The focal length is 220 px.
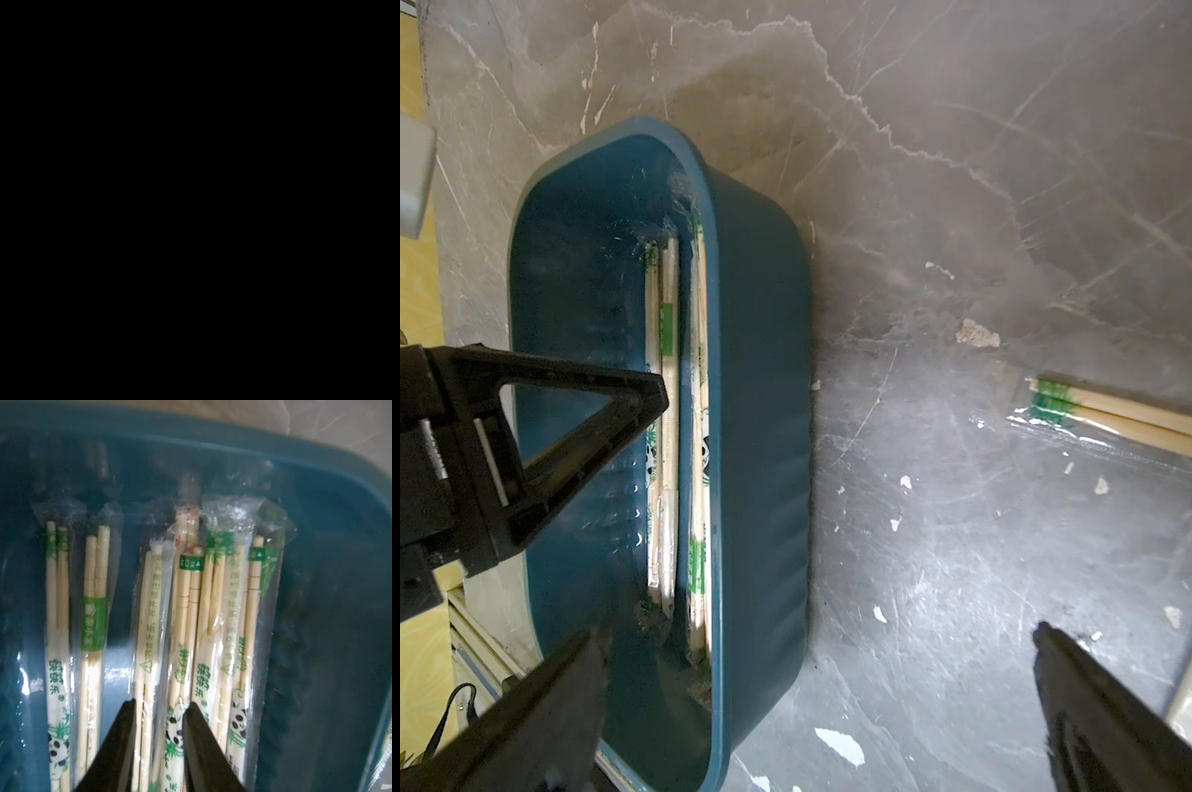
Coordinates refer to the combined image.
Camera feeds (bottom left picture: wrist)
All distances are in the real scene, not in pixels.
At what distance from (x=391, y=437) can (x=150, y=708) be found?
0.201 meters

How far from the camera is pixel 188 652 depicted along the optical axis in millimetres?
110

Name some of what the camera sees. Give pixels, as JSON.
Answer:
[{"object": "box", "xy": [349, 536]}]

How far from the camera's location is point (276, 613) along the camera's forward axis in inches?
5.19

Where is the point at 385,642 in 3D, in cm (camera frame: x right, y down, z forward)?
(6.5, 1.5, 9.2)

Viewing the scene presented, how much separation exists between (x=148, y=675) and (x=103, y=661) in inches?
0.97

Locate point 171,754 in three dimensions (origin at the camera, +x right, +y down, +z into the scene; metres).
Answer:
(-0.015, 0.083, 0.124)

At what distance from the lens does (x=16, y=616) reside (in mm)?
89

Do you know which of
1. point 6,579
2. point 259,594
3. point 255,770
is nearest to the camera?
point 6,579

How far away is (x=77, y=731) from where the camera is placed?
112 mm

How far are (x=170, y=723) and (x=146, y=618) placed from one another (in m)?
0.057

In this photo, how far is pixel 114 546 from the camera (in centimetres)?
9.9

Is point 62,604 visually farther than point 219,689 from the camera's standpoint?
No

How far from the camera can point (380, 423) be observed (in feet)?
0.474

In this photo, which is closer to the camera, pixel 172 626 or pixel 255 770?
pixel 172 626

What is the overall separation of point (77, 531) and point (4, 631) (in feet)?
0.179

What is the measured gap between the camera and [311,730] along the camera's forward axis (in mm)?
119

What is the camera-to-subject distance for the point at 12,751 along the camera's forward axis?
98 millimetres
